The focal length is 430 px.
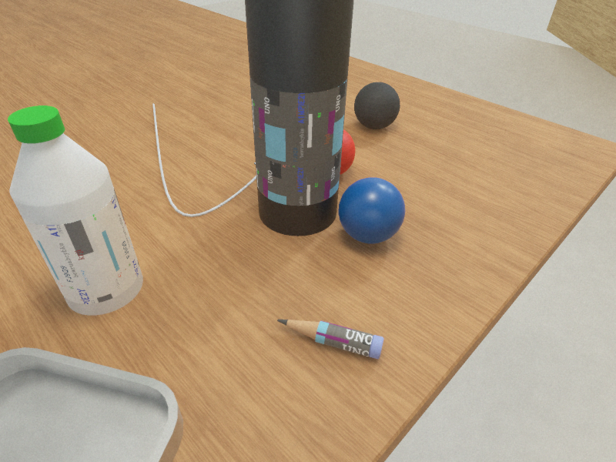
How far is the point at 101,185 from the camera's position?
0.311 meters

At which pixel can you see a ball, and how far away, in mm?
(376, 105), 594 mm

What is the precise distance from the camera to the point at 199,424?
11.65 inches

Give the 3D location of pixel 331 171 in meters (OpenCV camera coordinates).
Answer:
(0.023, -0.058, 0.416)

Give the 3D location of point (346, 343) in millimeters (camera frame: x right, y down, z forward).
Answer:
(30, 87, 334)

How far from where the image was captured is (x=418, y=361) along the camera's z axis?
0.338 metres

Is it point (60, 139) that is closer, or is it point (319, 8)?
point (60, 139)

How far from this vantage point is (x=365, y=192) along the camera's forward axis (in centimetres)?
40.5

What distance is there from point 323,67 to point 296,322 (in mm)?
207

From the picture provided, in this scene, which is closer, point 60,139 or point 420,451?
point 60,139

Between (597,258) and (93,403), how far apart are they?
6.676 ft

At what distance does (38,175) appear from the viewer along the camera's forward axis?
11.32 inches

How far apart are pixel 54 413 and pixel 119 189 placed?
0.917ft

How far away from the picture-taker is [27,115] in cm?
28.2

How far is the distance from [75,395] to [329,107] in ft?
0.975

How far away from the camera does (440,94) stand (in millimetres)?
749

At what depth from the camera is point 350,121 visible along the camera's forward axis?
26.02 inches

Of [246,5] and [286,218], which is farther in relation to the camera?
[286,218]

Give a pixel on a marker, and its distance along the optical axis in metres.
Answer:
(339,336), 0.335 metres
